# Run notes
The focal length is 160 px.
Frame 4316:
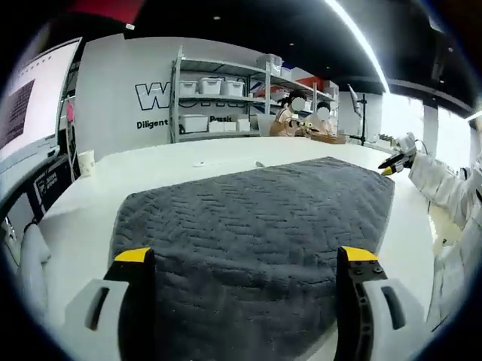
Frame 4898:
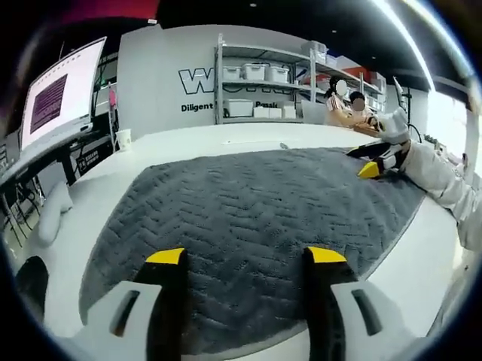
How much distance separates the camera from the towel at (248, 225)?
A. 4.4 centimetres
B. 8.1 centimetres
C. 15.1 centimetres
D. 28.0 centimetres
C
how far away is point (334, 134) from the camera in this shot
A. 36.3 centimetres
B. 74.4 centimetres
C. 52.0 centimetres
B
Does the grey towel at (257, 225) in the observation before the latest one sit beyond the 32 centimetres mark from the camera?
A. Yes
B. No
B
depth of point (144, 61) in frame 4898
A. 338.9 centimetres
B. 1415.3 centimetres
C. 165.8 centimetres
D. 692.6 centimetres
C
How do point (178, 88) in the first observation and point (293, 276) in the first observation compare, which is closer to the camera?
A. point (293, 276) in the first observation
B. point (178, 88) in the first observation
A
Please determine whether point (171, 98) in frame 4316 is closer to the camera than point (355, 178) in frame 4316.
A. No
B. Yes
A
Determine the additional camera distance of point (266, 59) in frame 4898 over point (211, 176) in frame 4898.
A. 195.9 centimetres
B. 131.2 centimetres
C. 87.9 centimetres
A
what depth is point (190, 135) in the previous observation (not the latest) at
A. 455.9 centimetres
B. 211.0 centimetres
B
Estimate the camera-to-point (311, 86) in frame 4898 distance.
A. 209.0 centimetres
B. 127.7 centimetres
A
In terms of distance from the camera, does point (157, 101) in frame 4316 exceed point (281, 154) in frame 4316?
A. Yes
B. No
A
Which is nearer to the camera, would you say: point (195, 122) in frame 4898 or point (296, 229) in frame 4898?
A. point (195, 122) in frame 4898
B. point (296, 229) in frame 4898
B
